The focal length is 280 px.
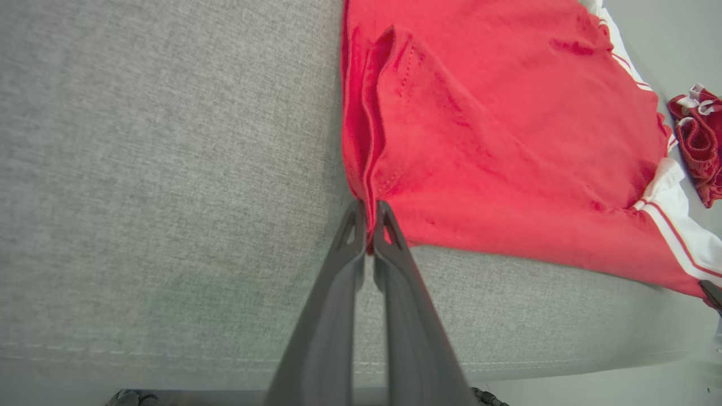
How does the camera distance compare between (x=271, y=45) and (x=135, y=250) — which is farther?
(x=271, y=45)

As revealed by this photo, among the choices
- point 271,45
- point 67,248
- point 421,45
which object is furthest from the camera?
point 421,45

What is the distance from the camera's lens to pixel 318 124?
0.12 meters

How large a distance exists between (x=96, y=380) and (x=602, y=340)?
333 mm

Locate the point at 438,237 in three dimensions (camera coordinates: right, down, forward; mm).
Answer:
(40, 23, 142)

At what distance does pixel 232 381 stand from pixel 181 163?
0.09m

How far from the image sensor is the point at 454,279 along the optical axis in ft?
0.50

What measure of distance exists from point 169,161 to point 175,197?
0.52 inches

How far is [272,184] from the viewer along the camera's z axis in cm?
11.4

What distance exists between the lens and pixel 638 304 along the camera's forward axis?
0.829ft

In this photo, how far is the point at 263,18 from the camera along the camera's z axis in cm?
11.7

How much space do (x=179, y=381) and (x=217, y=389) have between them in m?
0.01

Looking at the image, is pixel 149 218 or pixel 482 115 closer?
pixel 149 218

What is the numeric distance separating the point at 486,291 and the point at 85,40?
219 millimetres

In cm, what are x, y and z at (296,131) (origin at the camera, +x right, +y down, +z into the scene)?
(-2.8, -2.7, 11.9)

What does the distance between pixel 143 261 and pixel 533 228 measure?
0.20 metres

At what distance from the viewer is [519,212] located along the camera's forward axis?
16.8 centimetres

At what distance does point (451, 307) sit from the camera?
15.2 centimetres

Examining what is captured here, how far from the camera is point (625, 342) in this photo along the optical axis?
24.3 cm

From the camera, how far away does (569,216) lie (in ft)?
0.62

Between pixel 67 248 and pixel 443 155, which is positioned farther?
pixel 443 155

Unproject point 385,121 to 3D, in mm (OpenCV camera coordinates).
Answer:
(11, -33, 126)

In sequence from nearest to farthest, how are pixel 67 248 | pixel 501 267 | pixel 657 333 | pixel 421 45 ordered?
pixel 67 248 → pixel 421 45 → pixel 501 267 → pixel 657 333
